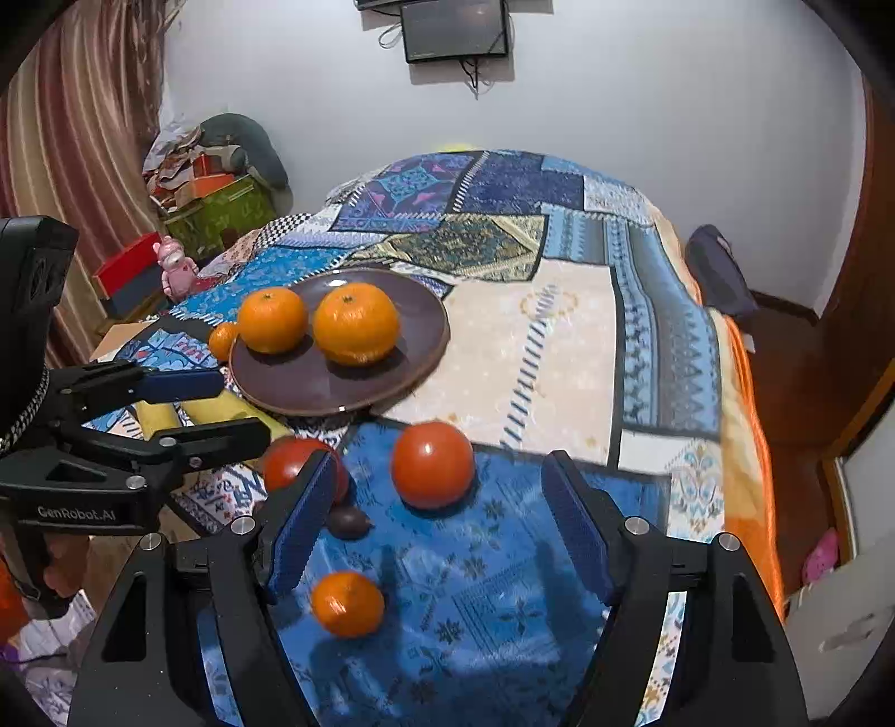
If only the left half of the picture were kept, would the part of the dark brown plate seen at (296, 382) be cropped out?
no

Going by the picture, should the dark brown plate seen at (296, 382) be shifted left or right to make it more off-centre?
left

